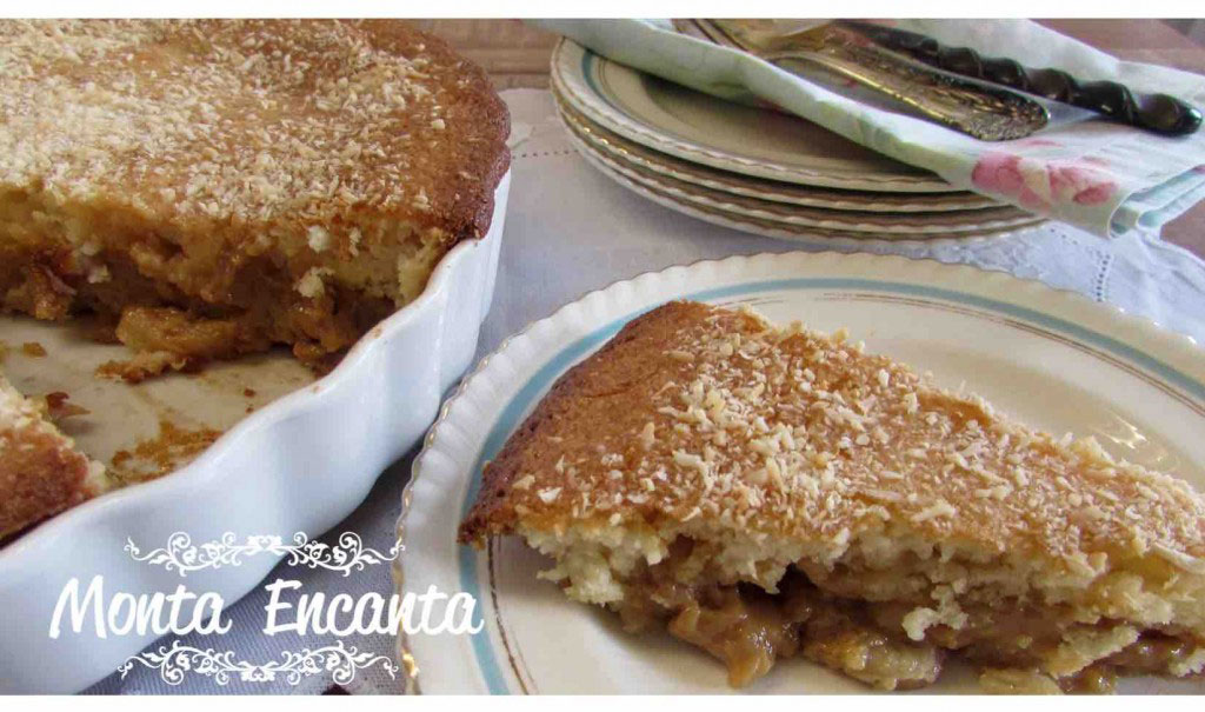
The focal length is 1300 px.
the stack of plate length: 17.0 cm
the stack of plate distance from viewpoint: 43.1 cm
